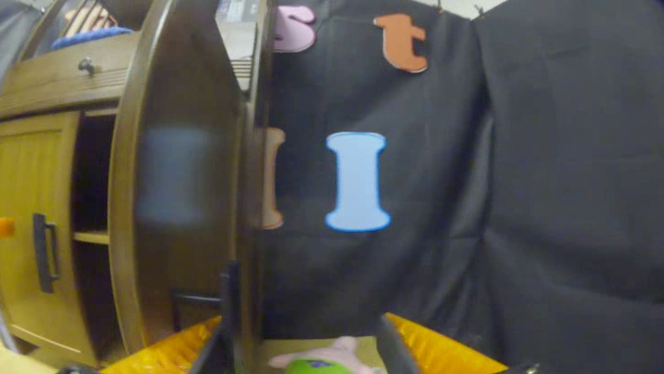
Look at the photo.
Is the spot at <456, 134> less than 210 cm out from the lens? yes
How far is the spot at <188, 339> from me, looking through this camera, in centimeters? about 11.0 cm
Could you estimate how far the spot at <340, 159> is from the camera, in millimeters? about 778 mm
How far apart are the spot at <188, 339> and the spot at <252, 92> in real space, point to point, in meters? about 0.354 m
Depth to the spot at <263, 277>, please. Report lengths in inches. about 27.9 in
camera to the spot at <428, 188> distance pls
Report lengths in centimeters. about 81.6 cm
